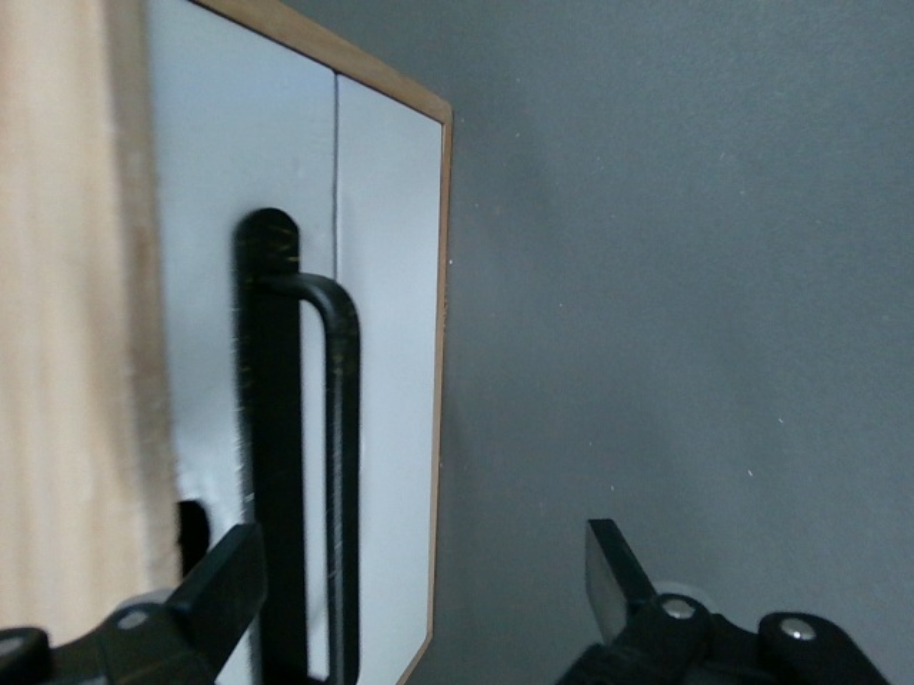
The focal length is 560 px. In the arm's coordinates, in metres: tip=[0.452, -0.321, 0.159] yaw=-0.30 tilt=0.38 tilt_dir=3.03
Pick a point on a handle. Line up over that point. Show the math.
Handle: pixel (272, 284)
Going straight down, the gripper lands at: (553, 408)
Gap right in the image ≈ -0.056 m
Gap up in the image ≈ 0.081 m
Image right, in the arm's axes = (cos(yaw), sin(yaw)) = (cos(-0.30), sin(-0.30)) = (0.955, -0.296)
Image up, in the arm's axes = (-sin(yaw), cos(yaw)) = (0.296, 0.955)
Move = gap right × image right + gap up × image up = -0.056 × (0.955, -0.296) + 0.081 × (0.296, 0.955) = (-0.030, 0.094) m
Target = tip + move = (0.452, -0.321) + (-0.030, 0.094) = (0.422, -0.227) m
Distance to move = √((-0.030)² + 0.094²) = 0.099 m
Already lined up (within 0.02 m)? 0.099 ≥ 0.02, so no
